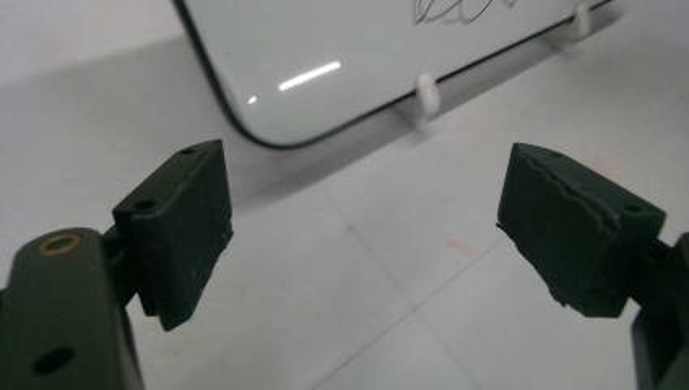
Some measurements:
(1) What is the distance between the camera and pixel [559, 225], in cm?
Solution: Roughly 7.9 cm.
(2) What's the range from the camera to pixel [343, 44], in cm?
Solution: Roughly 17.4 cm.
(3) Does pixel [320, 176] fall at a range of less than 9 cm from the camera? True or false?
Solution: False.
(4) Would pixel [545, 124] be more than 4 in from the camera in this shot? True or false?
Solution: True.
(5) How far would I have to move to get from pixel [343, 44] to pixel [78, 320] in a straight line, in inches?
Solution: Roughly 6.2 in.
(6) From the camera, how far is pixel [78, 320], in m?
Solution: Roughly 0.052 m.
